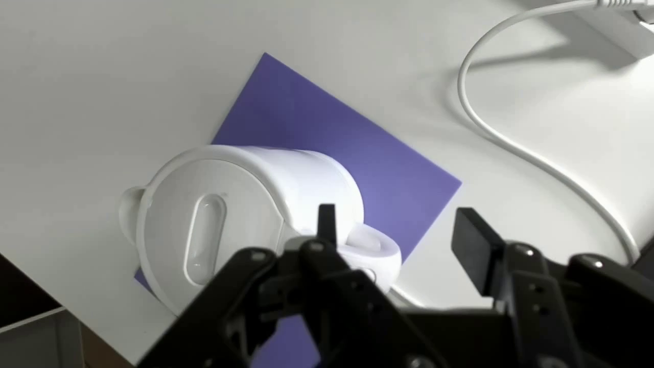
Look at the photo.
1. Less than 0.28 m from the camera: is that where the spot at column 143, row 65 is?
no
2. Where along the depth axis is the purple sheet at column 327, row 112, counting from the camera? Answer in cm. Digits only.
40.8
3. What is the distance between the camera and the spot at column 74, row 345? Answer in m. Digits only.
1.413
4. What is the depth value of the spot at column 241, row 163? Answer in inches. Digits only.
9.3
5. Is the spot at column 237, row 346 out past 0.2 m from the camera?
no
